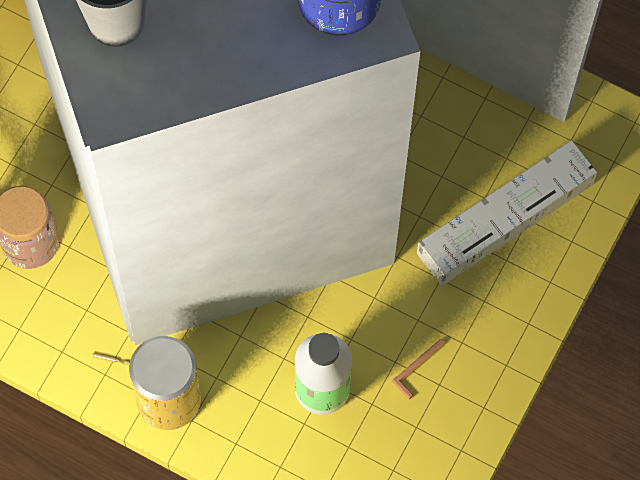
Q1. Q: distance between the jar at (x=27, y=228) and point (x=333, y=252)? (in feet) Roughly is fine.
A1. 1 foot

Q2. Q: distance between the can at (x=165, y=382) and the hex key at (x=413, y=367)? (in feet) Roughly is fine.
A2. 1 foot

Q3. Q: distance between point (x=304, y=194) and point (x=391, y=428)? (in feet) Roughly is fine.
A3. 1 foot

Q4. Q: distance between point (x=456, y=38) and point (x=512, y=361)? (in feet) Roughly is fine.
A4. 1 foot

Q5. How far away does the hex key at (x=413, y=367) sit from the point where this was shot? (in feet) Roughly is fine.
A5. 8 feet

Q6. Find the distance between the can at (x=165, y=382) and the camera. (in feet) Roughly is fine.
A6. 7 feet

